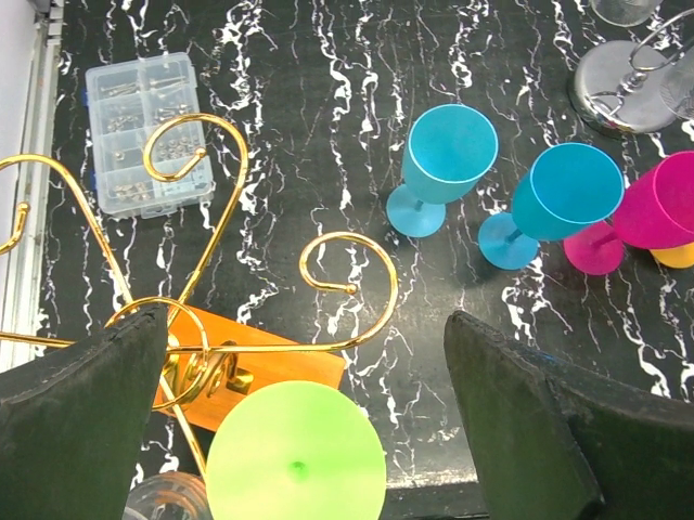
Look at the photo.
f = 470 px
Q: Who's farther from the camera here, point x=583, y=496 or point x=437, y=200? Tell me briefly.
A: Point x=437, y=200 sits farther back.
Q: distance point x=594, y=63 and point x=643, y=408
A rough figure will do. Tell me briefly.
A: About 72cm apart.
Q: Depth estimate for point x=594, y=63, please. A rough figure will do. Tell me briefly.
A: 66cm or so.
